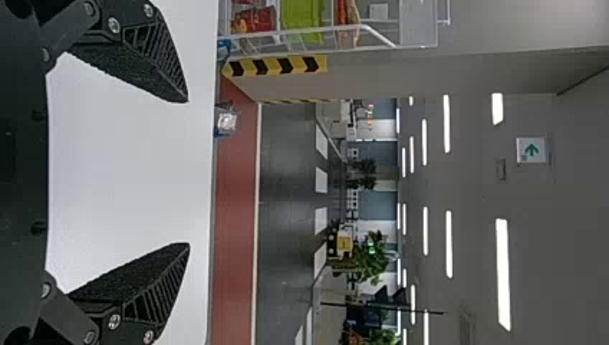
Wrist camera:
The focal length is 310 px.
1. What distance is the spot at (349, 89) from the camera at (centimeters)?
266.6 centimeters
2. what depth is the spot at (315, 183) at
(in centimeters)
669.6 centimeters
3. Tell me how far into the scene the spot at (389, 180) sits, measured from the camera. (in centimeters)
923.8 centimeters
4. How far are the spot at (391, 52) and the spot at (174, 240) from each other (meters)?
2.063 meters
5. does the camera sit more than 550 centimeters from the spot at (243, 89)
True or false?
False
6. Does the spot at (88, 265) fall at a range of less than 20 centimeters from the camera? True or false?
False
